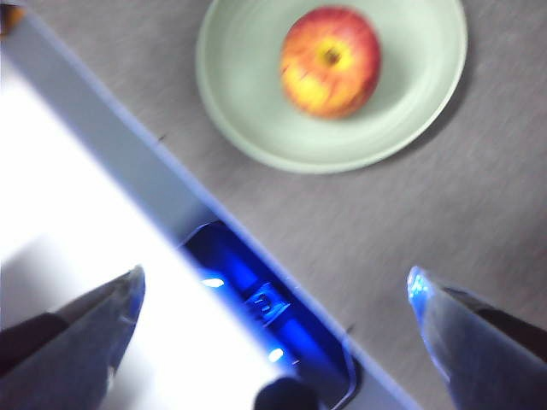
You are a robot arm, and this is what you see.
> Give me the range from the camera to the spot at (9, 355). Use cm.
roughly 7.4 cm
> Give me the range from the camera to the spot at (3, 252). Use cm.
roughly 33.9 cm
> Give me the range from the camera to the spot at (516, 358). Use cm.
roughly 8.4 cm
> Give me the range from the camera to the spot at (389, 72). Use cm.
roughly 30.3 cm
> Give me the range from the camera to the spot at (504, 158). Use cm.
roughly 27.5 cm
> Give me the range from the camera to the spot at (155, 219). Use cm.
roughly 31.8 cm
